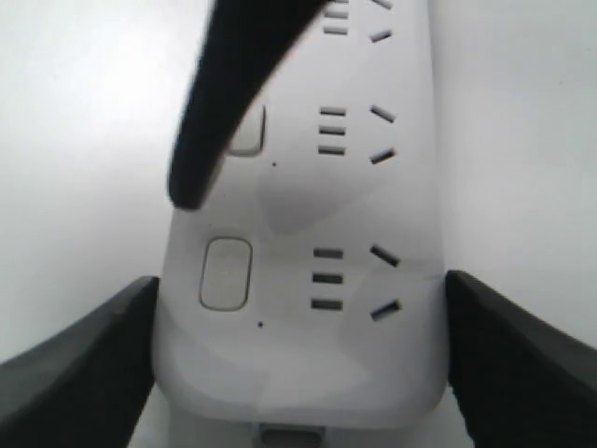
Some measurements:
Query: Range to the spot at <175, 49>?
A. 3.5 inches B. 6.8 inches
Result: B
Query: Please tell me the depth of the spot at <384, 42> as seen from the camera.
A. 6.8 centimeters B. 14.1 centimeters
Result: B
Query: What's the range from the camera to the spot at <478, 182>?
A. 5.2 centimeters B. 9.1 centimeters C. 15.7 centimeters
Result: C
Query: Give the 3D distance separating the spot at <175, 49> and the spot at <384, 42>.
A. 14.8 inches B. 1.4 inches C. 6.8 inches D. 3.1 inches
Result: D
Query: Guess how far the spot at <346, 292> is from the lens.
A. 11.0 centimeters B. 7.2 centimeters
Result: A
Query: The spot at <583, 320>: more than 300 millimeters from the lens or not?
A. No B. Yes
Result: A
